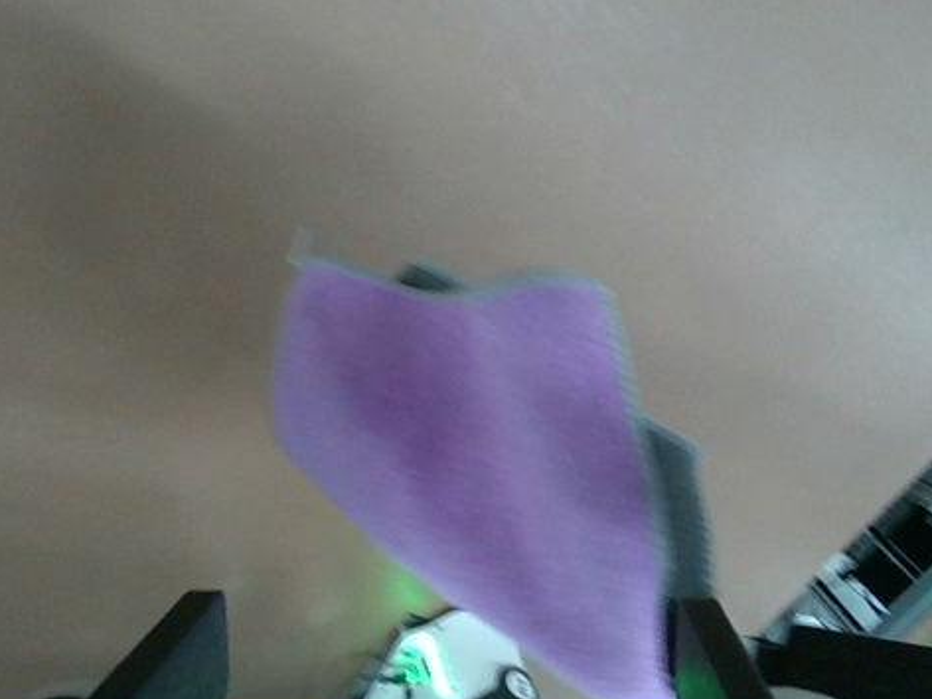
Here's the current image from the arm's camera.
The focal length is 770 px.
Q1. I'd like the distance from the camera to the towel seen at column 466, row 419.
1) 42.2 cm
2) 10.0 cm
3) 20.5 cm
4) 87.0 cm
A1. 3) 20.5 cm

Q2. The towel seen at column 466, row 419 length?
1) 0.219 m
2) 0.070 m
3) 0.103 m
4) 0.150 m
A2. 4) 0.150 m

